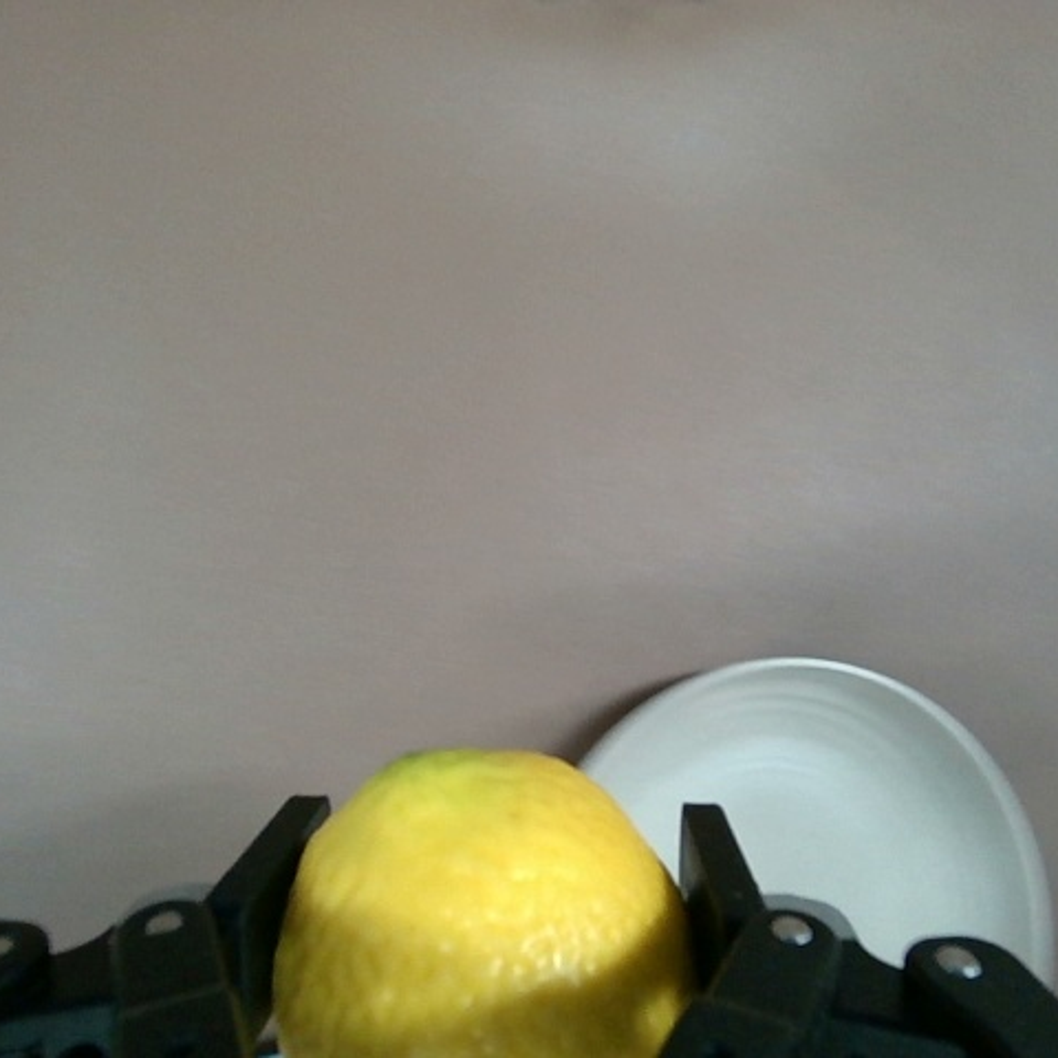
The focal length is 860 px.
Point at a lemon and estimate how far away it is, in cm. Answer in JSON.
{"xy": [479, 909], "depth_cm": 11.6}
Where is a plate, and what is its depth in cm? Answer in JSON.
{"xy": [862, 799], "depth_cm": 32.2}
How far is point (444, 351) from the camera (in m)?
0.33
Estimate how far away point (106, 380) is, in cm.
30.2
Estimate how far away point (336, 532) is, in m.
0.31
